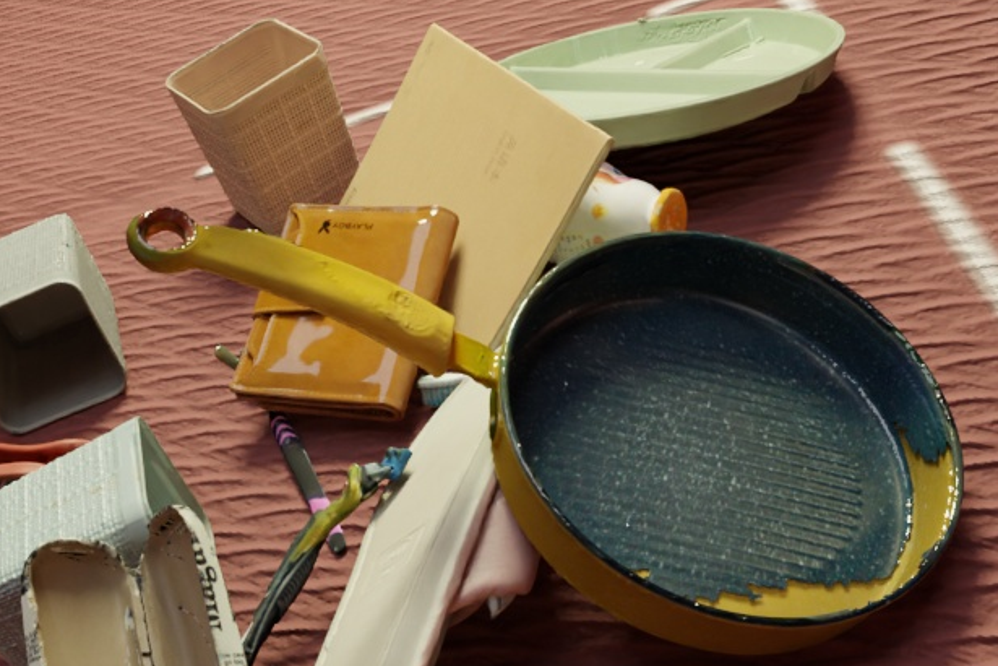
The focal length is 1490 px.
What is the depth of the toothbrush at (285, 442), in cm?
83.3
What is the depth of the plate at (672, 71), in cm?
91.4
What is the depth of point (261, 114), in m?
0.961
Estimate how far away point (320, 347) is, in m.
0.834
